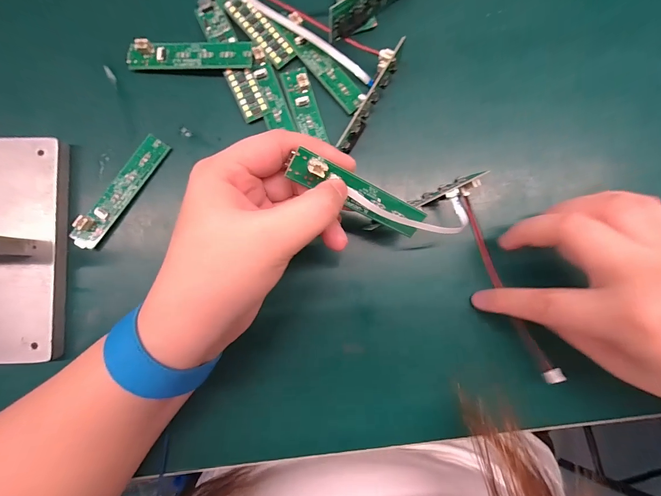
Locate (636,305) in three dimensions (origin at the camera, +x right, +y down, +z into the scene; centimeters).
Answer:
(13.4, 2.5, 13.7)

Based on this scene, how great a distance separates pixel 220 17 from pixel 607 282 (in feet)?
0.89

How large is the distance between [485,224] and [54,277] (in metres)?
0.28

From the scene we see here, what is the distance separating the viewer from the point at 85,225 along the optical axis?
197 millimetres

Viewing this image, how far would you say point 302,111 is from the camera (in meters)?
0.21

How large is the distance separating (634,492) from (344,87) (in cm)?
105.9

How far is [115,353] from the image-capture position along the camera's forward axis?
0.14m

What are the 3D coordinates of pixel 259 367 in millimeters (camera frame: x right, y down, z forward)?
(-44, 75, 196)

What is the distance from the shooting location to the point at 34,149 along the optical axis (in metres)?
0.20

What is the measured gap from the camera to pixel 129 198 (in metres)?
0.21

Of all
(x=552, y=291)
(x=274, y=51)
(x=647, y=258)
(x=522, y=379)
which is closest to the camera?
(x=647, y=258)

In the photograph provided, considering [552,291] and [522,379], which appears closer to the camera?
[552,291]

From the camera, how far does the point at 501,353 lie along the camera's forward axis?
0.655 ft

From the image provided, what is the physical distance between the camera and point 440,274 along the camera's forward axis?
0.22m

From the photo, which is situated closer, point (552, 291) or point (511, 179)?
point (552, 291)

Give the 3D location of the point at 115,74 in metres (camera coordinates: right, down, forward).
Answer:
(-0.145, -0.117, 0.213)

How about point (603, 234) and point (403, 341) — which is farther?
point (403, 341)

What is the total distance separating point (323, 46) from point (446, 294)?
185 mm

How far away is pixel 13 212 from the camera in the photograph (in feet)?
0.65

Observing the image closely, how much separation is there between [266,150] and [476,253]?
0.15 metres

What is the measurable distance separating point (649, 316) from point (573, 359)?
2.43 inches

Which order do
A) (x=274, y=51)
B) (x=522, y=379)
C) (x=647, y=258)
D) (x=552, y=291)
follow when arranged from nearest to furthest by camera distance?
(x=647, y=258) < (x=552, y=291) < (x=522, y=379) < (x=274, y=51)

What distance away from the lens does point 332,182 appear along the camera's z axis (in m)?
0.16
